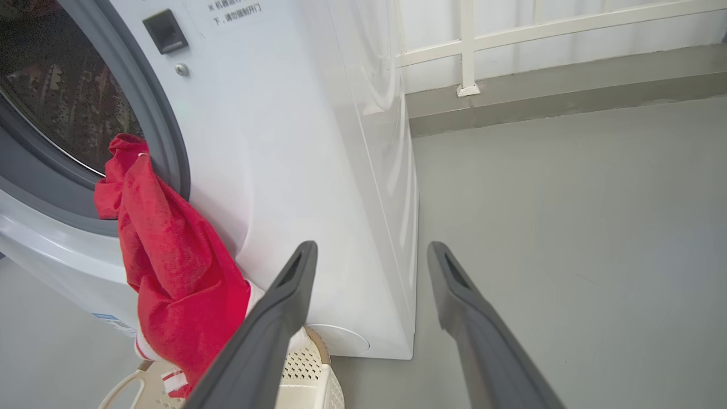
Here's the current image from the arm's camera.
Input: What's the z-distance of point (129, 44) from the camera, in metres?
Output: 0.177
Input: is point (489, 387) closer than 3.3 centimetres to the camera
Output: Nope.
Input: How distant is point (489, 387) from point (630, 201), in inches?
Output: 27.0
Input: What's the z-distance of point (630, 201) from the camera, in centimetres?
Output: 52.6
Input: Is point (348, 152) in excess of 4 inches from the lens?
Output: Yep.
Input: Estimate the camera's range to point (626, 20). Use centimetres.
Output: 74.3
